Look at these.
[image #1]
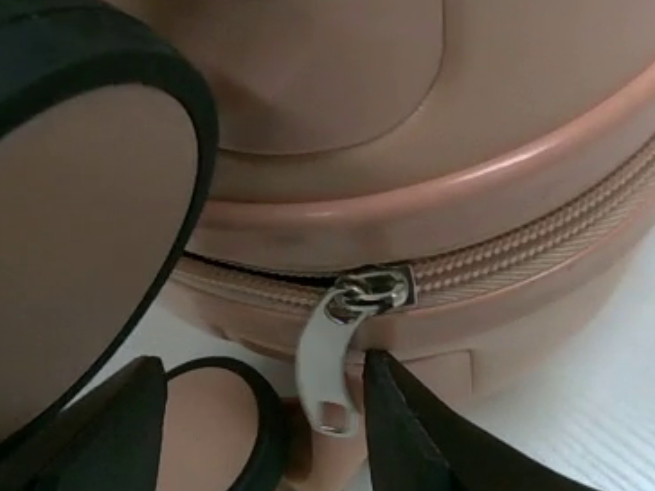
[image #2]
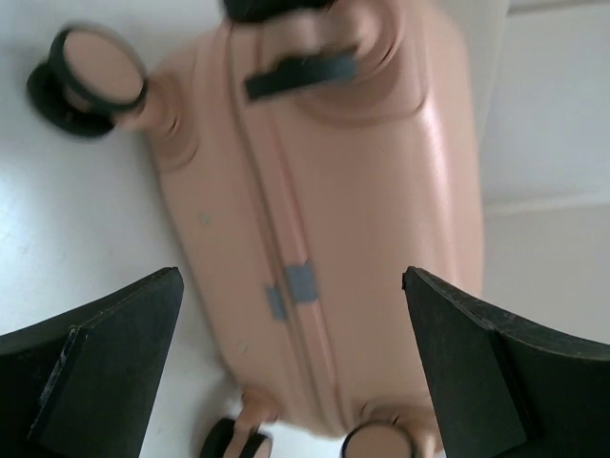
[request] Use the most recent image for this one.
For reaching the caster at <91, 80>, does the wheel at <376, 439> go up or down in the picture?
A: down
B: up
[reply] B
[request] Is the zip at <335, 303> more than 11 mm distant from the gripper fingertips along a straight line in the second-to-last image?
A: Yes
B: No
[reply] A
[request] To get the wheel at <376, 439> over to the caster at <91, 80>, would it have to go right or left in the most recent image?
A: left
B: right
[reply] A
